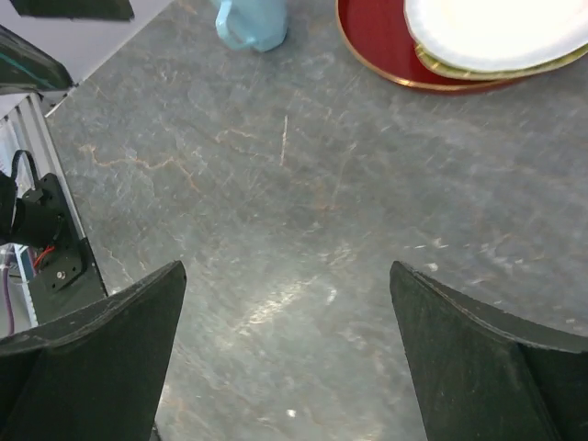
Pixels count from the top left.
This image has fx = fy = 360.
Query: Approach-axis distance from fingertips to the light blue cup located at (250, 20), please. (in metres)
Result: 0.390
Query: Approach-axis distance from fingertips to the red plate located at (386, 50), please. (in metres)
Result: 0.356
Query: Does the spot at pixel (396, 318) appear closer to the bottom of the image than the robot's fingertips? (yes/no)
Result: Yes.
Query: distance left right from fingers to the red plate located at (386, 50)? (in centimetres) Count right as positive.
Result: 11.8
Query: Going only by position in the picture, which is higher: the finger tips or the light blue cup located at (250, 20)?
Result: The light blue cup located at (250, 20).
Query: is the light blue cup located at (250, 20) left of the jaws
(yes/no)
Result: Yes.
